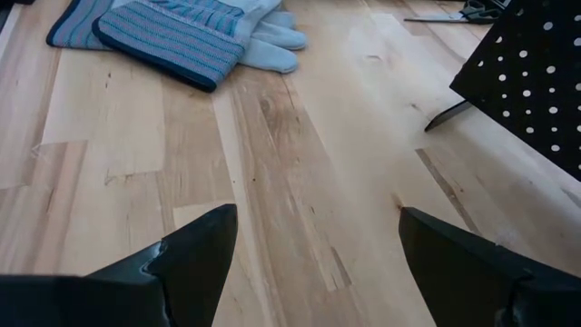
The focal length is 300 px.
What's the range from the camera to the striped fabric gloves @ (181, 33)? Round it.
30cm
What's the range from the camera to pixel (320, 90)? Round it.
32cm
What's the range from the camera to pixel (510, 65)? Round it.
27cm
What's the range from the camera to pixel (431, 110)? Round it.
33cm
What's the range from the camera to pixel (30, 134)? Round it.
22cm
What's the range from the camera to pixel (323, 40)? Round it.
38cm
